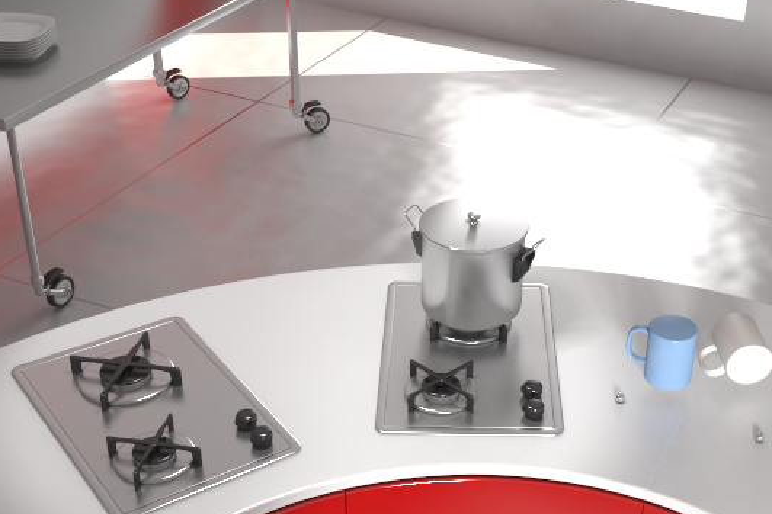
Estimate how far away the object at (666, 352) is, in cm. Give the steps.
Endpoints: (664, 314), (664, 390)
Real size ~ 12.6 cm
Size in pixels = 390 - 314 = 76 px
Focal length ~ 1290 px
Distance = focal length * real size / size in pixels = 1290 * 12.6 / 76 = 213.9 cm
